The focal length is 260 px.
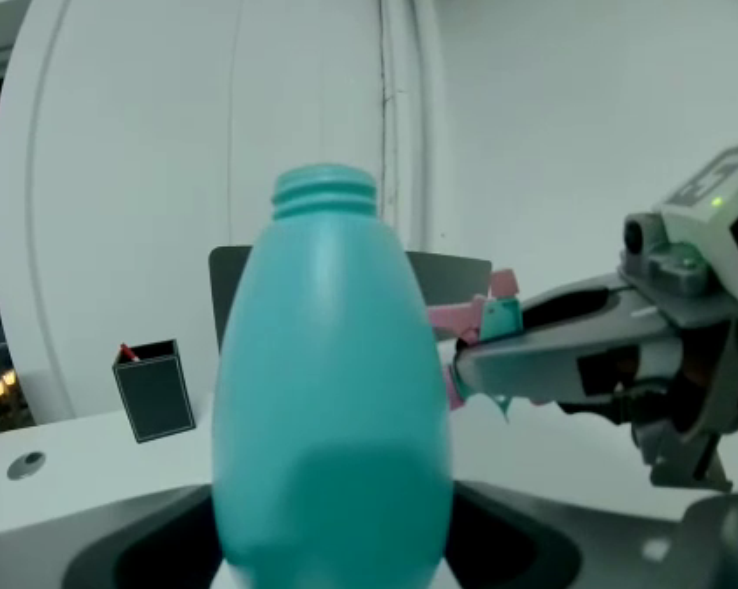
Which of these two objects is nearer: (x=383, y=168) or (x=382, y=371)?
(x=382, y=371)

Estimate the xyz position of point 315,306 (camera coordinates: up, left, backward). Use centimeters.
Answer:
(-0.3, 1.2, -6.1)

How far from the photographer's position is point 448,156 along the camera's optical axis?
0.96 meters

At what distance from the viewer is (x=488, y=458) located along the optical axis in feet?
0.95

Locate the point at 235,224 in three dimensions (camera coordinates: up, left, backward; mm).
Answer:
(183, 319, -600)

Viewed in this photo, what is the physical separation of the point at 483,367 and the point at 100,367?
28.10 inches

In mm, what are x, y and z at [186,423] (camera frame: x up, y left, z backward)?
(-171, 250, -277)

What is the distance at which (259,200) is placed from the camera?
2.085 ft

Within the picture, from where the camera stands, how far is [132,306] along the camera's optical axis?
445mm

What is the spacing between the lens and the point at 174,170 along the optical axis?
1.596 ft

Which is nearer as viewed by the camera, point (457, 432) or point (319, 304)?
point (319, 304)

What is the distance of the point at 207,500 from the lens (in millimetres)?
60

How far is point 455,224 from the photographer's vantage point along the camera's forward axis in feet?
3.19

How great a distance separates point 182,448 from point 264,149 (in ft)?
2.26

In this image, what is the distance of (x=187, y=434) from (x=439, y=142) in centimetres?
114.4

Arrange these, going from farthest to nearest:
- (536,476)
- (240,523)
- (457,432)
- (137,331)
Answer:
(137,331) > (457,432) > (536,476) > (240,523)

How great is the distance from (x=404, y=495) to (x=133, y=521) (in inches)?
2.85

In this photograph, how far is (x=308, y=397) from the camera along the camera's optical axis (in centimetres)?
5.6

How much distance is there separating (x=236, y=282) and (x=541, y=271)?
0.90 metres

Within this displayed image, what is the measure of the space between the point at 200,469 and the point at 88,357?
1.500 feet

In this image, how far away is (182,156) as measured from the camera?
495 millimetres

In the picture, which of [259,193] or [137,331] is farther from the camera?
[259,193]

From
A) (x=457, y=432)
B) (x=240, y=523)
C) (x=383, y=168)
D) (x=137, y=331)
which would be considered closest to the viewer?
(x=240, y=523)
